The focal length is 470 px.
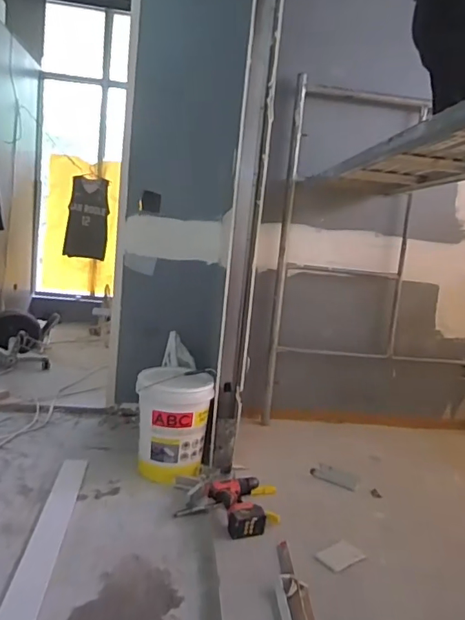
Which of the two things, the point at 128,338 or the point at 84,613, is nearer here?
the point at 84,613

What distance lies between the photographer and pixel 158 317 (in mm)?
2280

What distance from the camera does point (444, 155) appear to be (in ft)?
4.859

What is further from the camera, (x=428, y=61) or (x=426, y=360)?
(x=426, y=360)

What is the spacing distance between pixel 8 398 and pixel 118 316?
26.95 inches

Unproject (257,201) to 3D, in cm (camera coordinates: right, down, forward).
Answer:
(9.4, -41.0, 178.4)

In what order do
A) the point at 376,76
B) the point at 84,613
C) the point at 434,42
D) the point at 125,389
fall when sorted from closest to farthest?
1. the point at 84,613
2. the point at 434,42
3. the point at 376,76
4. the point at 125,389

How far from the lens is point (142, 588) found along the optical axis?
1275mm

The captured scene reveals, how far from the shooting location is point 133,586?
1.278m

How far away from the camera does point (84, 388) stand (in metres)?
2.632

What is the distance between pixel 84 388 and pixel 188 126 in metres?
1.492

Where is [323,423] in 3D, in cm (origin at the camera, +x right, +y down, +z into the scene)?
(46.3, 57.8, 240.0)

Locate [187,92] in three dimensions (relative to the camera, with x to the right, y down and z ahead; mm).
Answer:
(-204, -989, 2150)

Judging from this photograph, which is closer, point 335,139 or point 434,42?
point 434,42

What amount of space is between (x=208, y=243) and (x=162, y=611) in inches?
60.16

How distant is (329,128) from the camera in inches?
85.22

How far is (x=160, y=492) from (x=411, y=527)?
866 millimetres

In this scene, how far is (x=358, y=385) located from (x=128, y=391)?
1.135 meters

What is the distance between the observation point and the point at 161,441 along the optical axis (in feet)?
5.730

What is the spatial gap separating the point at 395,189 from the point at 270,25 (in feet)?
2.676

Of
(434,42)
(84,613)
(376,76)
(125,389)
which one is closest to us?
(84,613)

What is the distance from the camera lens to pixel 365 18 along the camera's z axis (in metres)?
1.970

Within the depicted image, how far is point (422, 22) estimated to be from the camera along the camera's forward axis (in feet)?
5.178
